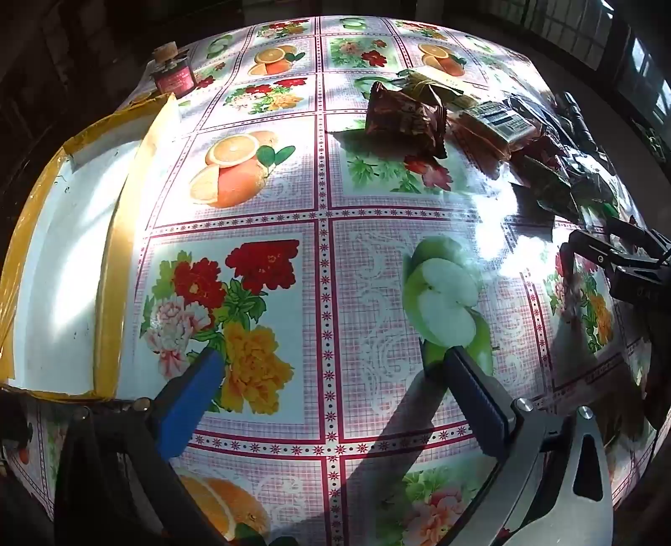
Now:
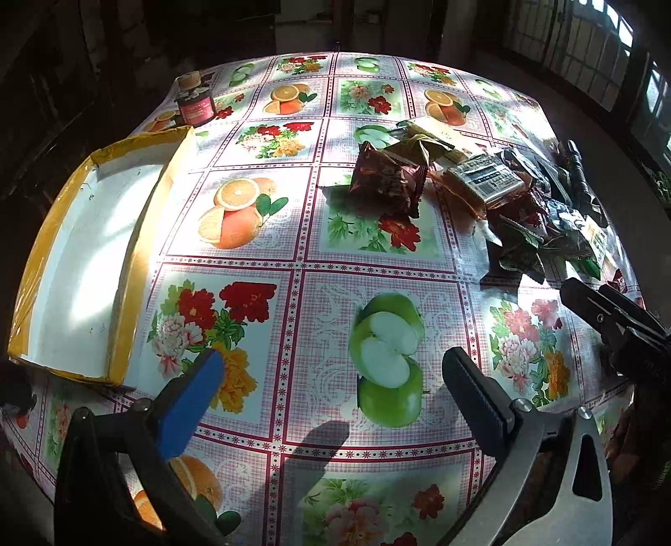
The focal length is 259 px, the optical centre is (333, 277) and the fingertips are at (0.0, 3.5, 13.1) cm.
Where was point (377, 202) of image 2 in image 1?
[397, 143]
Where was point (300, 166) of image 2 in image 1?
[302, 116]
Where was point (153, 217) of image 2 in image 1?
[134, 186]
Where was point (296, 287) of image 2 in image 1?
[324, 239]
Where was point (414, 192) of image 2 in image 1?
[436, 131]
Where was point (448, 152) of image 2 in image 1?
[457, 98]
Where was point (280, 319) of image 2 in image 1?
[310, 281]
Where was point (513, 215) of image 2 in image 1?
[536, 157]
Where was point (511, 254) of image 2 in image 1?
[546, 193]
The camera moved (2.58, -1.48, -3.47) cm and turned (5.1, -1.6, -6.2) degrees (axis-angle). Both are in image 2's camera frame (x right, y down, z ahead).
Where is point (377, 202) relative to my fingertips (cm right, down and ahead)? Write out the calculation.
In image 1: (397, 143)
Lens distortion: too large to triangulate
Estimated depth ≈ 21.9 cm
Right of the camera ≈ 3.9 cm
Down from the camera ≈ -6.6 cm
From the fingertips = (right, down, depth) − fingertips = (3.9, -6.6, 21.9) − (0.0, 3.5, 13.1) = (3.9, -10.1, 8.8) cm
Would closing now pinch that exact spot? no
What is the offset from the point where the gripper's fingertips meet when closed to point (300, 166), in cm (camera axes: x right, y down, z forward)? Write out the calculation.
In image 1: (302, 116)
Lens distortion: noticeable, but triangulation still works here
Without the rotation = (302, 116) rotated by (-5.1, 1.6, 6.2) degrees = (326, 145)
Shift in x = 326 − 300 = 26 px
Pixels from centre = 326 − 333 = -7 px
Depth = (focal length × move right − pixels from centre × move ahead) ÷ shift = (259 × 2.58 − (-7) × (-3.47)) ÷ 26 = (668.22 − 24.29) ÷ 26 = 643.93 ÷ 26 = 24.8 cm
Right of the camera ≈ -3.3 cm
Down from the camera ≈ -11.4 cm
From the fingertips = (right, down, depth) − fingertips = (-3.3, -11.4, 24.8) − (0.0, 3.5, 13.1) = (-3.3, -14.9, 11.7) cm
Would closing now pinch that exact spot? no
